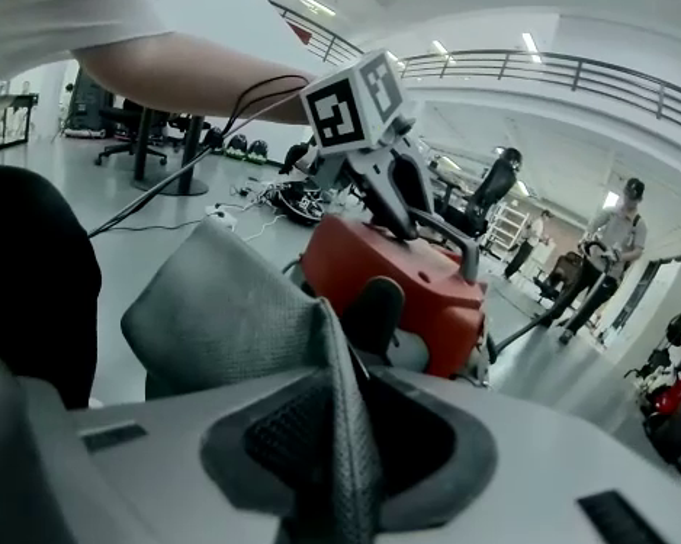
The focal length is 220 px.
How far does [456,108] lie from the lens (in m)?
3.214

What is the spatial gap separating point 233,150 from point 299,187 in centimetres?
236.4

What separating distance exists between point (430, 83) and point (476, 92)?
1088 mm

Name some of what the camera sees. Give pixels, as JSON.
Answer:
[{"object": "grey fabric dust bag", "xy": [219, 311]}]

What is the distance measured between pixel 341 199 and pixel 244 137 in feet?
6.859

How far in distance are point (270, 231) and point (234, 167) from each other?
198.3 cm

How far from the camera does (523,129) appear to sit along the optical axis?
2609 mm

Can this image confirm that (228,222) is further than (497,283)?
No

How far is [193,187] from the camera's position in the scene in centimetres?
138.1

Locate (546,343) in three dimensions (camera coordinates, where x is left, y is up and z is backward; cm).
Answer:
(-159.3, -58.3, -127.2)

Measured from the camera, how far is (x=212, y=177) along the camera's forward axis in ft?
5.882

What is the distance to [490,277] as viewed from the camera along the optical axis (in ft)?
7.803

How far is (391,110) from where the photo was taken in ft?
0.569

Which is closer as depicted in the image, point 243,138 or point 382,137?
point 382,137

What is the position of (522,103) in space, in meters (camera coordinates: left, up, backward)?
(-2.669, 2.469, -2.094)

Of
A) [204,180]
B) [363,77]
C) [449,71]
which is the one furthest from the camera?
[449,71]

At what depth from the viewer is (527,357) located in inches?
38.83

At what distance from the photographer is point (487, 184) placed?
5.025ft
